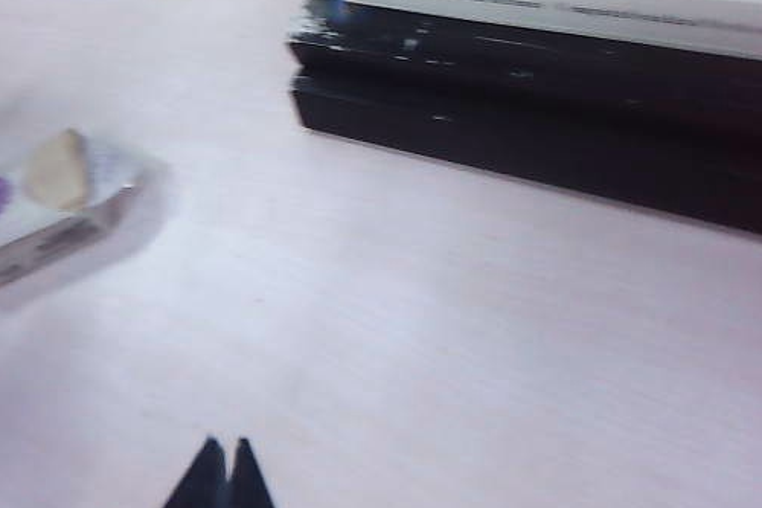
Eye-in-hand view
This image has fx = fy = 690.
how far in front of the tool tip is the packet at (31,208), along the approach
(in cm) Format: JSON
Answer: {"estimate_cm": 20.6}
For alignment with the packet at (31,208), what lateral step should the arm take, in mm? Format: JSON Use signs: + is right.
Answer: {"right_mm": -120}
